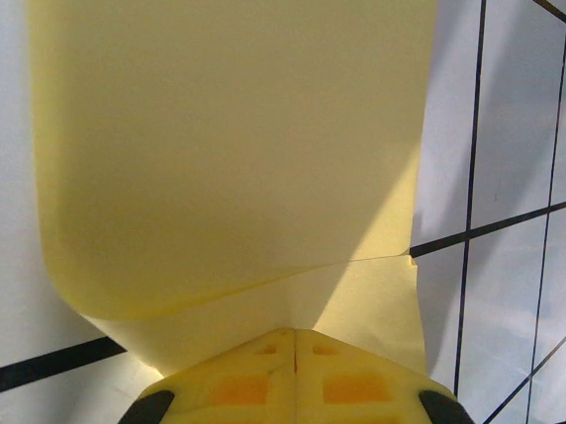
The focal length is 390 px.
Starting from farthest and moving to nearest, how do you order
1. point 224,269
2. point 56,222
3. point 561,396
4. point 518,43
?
1. point 561,396
2. point 518,43
3. point 224,269
4. point 56,222

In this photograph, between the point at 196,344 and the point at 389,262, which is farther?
the point at 389,262

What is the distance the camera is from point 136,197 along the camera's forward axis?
6.8 centimetres

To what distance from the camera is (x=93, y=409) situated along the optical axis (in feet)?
0.221

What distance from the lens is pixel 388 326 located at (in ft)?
0.400

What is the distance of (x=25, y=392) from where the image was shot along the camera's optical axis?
0.060m

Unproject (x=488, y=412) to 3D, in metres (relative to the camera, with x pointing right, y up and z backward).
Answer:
(0.102, -0.100, -0.193)

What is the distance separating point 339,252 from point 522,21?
14.0 cm

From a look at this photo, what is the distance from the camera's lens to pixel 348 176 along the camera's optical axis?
0.102 metres

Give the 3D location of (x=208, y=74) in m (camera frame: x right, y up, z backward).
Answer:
(-0.014, 0.026, -0.073)

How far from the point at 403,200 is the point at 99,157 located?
8.7cm

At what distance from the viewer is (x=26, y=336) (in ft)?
0.195

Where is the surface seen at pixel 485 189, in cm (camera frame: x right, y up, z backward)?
(8.3, 0.9, -15.9)

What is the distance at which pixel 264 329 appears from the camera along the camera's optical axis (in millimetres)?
91

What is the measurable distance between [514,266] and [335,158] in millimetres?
143

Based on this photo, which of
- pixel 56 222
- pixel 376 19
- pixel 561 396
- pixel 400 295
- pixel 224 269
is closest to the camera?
pixel 56 222

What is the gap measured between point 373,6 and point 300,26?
0.027m

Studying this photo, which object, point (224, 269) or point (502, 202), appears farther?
point (502, 202)

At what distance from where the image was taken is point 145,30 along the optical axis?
6.5cm

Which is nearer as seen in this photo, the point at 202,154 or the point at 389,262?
the point at 202,154

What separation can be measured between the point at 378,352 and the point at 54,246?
0.312 ft

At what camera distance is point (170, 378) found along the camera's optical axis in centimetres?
6.9

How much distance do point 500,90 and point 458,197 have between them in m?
0.051
